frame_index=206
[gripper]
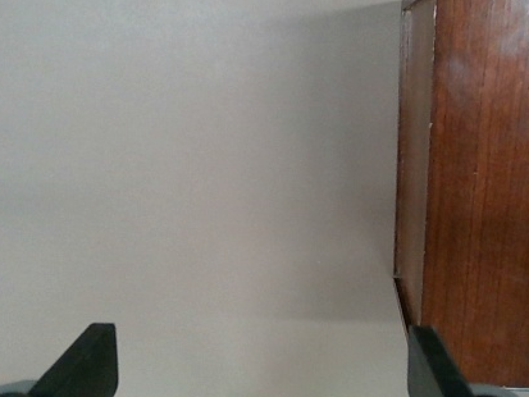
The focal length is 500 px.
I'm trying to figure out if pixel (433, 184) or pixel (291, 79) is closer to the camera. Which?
Pixel (433, 184).
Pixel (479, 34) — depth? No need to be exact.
350 mm.
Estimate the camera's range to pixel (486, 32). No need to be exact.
349 mm.
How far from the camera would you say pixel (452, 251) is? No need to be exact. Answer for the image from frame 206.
400 mm.
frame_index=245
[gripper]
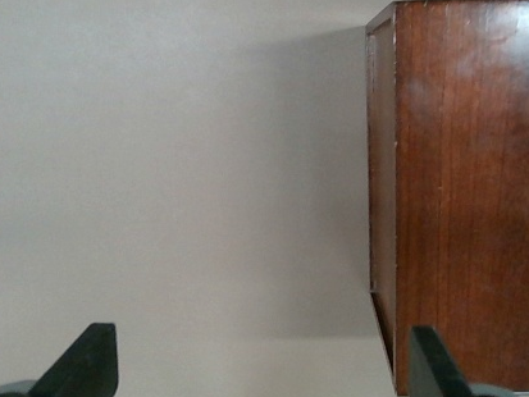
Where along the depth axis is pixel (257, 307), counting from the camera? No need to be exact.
679 mm.
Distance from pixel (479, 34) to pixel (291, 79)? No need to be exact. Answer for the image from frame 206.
269 mm.
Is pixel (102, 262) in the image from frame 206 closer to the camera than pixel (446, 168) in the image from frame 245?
No.
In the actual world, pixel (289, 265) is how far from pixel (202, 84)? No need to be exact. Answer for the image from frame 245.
258 mm.
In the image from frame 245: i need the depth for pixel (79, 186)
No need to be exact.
659 mm.
